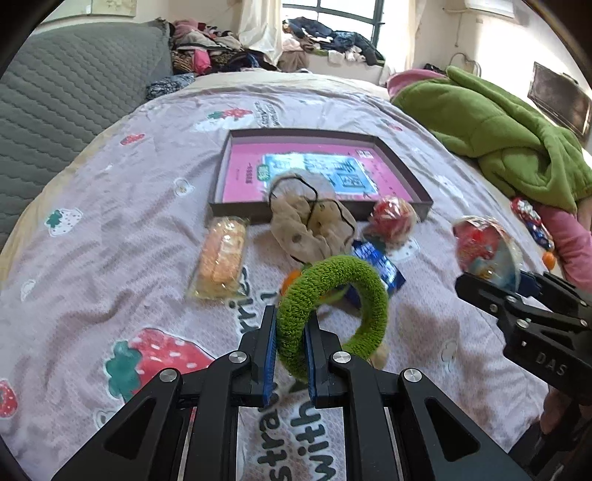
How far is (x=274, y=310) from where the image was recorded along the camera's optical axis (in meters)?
0.112

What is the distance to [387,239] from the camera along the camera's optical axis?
0.246m

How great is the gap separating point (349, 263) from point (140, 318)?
0.182 m

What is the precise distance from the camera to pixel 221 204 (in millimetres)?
240

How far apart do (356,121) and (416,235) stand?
1.365ft

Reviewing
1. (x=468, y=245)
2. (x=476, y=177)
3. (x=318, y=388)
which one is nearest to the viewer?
(x=318, y=388)

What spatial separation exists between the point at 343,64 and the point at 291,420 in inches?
121.21

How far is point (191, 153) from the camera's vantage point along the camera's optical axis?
0.360 metres

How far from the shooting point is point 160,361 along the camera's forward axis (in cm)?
14.5

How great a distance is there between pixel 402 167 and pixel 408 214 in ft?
0.585

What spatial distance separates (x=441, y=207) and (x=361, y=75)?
112.01 inches

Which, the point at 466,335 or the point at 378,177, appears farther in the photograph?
the point at 378,177

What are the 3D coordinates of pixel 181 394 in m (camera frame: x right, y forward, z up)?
(-0.037, 0.058, -0.046)

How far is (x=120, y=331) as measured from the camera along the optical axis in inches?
6.12

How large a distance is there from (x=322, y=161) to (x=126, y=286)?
1.124 ft

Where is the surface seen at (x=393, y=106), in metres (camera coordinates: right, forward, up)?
(0.373, 0.656, 0.546)

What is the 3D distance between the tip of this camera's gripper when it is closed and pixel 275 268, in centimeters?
9.8

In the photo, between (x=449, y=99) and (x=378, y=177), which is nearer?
(x=378, y=177)

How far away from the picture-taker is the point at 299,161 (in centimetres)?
36.0

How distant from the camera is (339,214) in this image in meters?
0.227

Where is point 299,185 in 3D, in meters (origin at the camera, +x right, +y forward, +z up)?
(0.007, 0.212, 0.065)

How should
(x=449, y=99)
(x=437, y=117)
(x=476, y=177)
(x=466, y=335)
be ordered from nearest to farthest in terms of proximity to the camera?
(x=466, y=335)
(x=476, y=177)
(x=449, y=99)
(x=437, y=117)

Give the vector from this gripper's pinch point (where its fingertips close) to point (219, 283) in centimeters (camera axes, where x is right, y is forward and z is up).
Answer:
(-6.3, 6.2, 0.9)

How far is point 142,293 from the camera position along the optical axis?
7.21 inches

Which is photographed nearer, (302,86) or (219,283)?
(219,283)

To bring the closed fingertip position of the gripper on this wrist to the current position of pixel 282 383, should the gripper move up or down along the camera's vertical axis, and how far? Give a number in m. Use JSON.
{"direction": "down", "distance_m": 0.060}

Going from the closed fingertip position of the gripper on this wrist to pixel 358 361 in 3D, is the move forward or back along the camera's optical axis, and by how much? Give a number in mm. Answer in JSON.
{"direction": "back", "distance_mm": 58}
